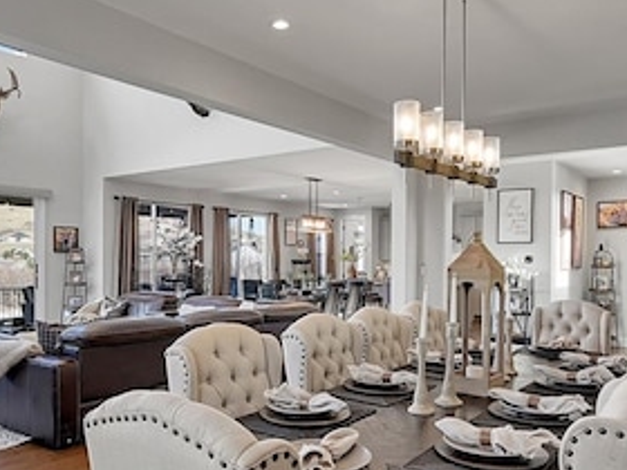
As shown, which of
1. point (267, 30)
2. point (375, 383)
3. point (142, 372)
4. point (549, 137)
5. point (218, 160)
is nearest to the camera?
point (375, 383)

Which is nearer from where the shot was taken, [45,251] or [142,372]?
[142,372]

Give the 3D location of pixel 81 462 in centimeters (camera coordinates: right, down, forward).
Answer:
(-157, 155, 380)

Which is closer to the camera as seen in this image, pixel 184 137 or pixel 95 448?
pixel 95 448

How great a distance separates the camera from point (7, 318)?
30.3 ft

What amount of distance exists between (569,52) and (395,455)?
325 cm

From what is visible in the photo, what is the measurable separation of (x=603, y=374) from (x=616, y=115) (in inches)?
127

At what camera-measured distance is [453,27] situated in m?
3.60

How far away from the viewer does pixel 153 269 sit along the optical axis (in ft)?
35.1

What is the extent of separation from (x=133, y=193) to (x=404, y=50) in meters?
7.34

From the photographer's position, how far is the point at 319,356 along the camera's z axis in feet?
9.62

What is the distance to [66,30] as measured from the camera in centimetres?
317

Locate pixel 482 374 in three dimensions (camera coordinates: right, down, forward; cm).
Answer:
(75, 63, 254)

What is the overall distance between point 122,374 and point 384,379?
8.48ft

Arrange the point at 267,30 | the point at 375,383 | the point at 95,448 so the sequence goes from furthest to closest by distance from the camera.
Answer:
the point at 267,30, the point at 375,383, the point at 95,448

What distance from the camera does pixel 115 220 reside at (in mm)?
9893

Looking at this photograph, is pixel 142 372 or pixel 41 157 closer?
pixel 142 372

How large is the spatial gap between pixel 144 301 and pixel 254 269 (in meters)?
5.26

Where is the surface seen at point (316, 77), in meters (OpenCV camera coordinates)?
(0.02, -1.23, 4.65)

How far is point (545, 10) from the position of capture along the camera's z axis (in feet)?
11.0

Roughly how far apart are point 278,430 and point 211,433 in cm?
103

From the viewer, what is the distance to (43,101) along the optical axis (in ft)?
30.9

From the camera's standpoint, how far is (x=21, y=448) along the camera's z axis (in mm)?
4053
